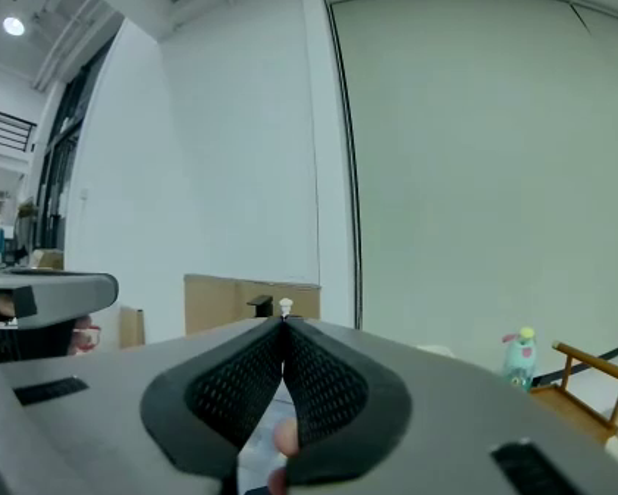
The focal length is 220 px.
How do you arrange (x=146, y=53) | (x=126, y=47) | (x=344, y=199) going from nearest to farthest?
(x=344, y=199)
(x=146, y=53)
(x=126, y=47)

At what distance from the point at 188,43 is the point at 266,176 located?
4.054 feet

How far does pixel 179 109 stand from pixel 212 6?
2.931 feet

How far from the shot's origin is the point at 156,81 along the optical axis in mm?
1016

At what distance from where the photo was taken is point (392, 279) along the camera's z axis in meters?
0.87

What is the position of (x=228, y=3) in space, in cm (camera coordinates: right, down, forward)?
(-51.3, -160.0, 85.9)

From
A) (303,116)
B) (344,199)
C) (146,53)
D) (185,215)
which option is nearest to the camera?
(344,199)

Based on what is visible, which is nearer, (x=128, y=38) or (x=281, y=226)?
(x=281, y=226)

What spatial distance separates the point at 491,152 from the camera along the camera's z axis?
0.74 m

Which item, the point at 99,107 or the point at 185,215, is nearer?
the point at 185,215

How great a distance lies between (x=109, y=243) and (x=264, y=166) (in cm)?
118.8

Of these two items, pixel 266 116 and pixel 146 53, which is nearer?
pixel 266 116

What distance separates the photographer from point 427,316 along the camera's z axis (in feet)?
2.74

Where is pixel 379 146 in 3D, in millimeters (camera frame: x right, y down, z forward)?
(310, -422, 860)

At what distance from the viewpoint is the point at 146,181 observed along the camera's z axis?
3.291 feet

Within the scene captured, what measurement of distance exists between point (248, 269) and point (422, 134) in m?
0.91

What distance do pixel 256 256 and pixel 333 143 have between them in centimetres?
50.2

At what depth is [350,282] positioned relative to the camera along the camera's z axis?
72.4 centimetres

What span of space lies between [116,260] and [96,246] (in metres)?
0.34

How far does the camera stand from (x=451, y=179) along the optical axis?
79.3 cm

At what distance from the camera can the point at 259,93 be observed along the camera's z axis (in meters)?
0.81

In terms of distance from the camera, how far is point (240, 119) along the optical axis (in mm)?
838

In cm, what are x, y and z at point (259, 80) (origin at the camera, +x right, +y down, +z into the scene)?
(-22.1, -76.4, 81.2)
